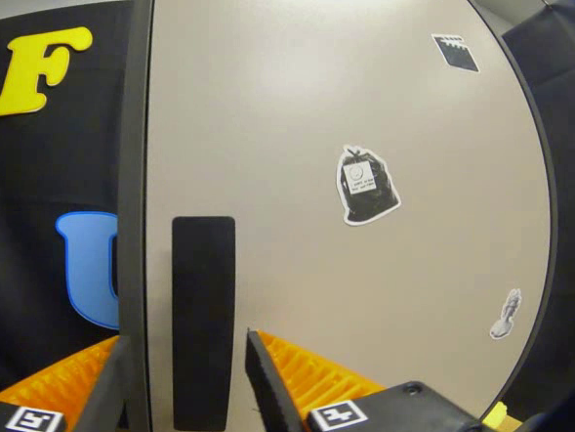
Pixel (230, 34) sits 7 inches from the camera.
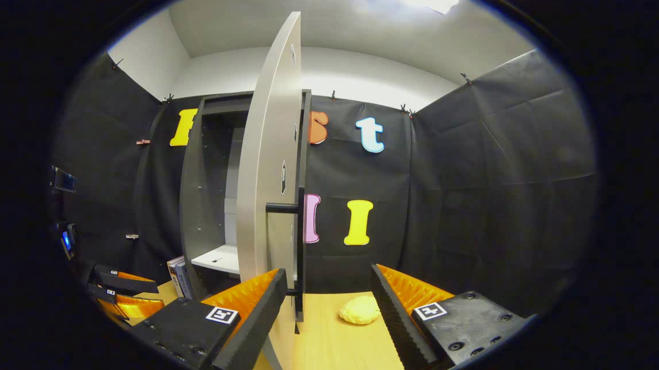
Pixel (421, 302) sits 3 inches from the camera.
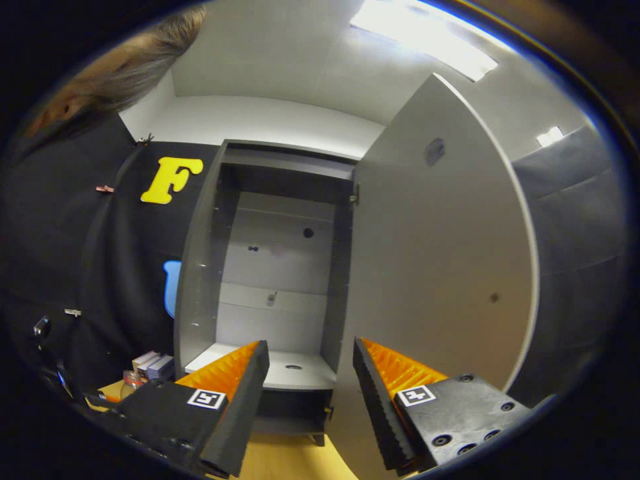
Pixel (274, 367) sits 18 inches from the camera.
